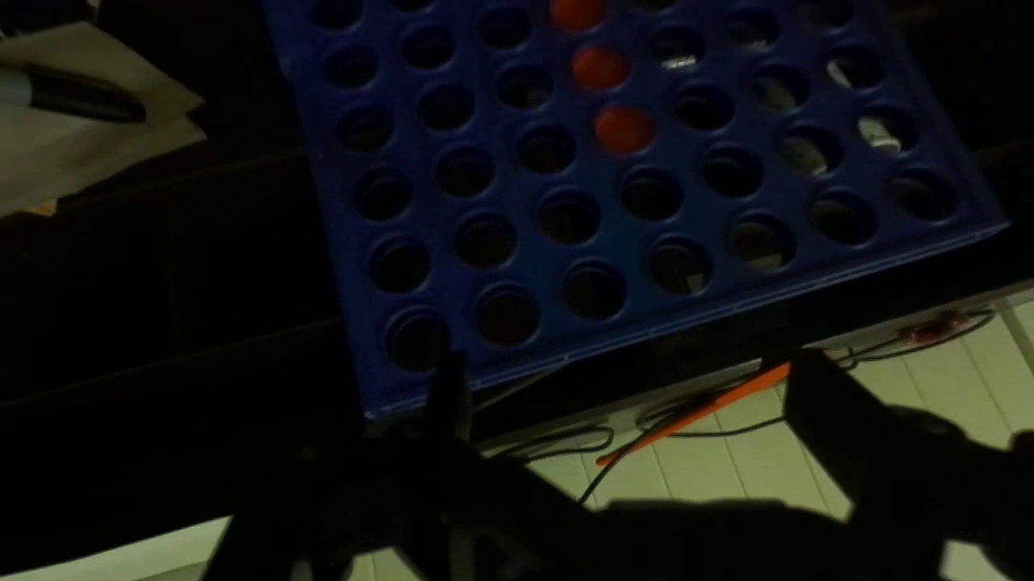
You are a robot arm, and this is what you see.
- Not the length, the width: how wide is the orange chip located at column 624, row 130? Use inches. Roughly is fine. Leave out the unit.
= 1
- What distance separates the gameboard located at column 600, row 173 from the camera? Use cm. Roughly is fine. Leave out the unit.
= 24
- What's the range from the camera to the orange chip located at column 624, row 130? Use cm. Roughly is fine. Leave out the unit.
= 25
